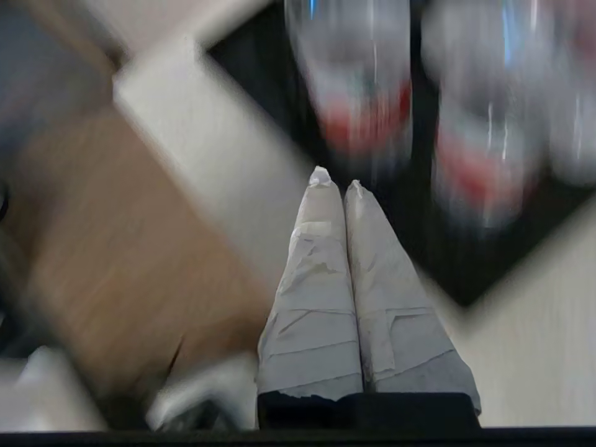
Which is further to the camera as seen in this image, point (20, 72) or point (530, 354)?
point (20, 72)

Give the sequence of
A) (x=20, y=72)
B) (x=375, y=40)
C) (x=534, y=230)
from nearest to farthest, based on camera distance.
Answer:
(x=375, y=40) → (x=534, y=230) → (x=20, y=72)

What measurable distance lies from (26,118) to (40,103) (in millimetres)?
80

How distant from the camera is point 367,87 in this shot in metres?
0.223

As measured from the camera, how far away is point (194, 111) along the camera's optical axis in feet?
1.215

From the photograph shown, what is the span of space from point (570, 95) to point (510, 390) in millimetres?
217

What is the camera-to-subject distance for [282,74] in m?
0.369

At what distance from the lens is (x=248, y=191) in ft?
1.090

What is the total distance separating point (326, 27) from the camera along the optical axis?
0.678 feet

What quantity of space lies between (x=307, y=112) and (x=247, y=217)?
10.9 centimetres

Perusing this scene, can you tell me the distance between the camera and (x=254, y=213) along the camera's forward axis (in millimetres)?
325

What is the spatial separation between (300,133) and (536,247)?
0.670 ft

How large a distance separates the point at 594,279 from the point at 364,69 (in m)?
0.209

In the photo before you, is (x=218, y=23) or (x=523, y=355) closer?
(x=523, y=355)

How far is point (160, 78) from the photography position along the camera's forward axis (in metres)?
0.399

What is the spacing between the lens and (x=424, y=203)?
0.310 metres

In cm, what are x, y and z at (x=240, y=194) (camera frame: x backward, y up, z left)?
(-33.3, 2.4, 4.7)

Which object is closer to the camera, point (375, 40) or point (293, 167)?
point (375, 40)

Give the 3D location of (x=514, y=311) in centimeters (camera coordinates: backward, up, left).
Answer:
(-26.9, -6.0, -14.8)

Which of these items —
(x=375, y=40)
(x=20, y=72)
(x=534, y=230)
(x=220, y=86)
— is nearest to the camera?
(x=375, y=40)

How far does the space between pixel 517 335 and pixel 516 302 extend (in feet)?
0.074

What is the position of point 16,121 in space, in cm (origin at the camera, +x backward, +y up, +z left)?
(-156.3, 39.3, 108.4)

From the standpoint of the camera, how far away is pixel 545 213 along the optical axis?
0.937 feet
